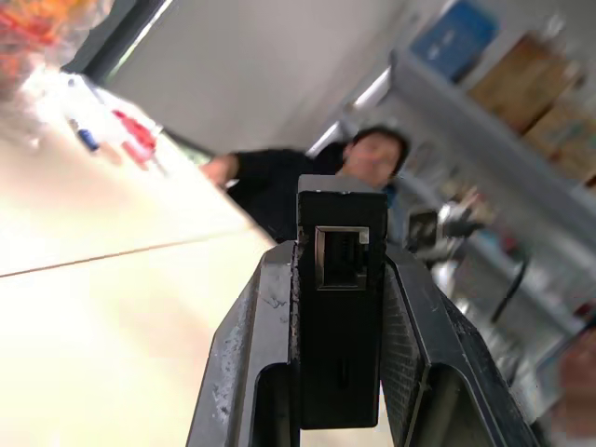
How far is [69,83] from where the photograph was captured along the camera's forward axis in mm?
490

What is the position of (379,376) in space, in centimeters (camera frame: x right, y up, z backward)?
(1.9, -3.6, -8.6)

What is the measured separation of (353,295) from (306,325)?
13 millimetres

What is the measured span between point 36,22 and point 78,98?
0.201m

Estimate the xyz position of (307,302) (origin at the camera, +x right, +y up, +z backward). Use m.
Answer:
(0.002, -0.018, -0.084)

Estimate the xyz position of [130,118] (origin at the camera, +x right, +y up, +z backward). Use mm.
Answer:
(-251, 160, -547)

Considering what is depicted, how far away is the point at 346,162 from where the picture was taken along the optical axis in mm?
1018

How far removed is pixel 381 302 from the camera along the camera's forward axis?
84 millimetres

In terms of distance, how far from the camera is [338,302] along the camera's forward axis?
0.083m

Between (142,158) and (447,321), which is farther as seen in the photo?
(142,158)

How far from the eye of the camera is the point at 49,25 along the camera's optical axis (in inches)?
11.57

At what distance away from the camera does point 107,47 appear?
77.9cm

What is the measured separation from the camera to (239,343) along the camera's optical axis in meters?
0.064

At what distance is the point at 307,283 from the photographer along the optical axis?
3.30 inches

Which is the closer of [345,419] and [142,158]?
[345,419]

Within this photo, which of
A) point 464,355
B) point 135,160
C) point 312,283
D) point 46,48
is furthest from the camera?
point 135,160

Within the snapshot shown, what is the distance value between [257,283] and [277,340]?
0.020m

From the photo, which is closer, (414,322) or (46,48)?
(414,322)

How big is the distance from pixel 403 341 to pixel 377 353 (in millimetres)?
19

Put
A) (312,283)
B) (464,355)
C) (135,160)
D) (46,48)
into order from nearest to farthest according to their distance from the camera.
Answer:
(464,355) → (312,283) → (46,48) → (135,160)

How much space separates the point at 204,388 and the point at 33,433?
0.518 ft

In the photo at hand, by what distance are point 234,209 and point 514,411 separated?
1.997 feet

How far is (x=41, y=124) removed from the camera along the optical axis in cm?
35.0
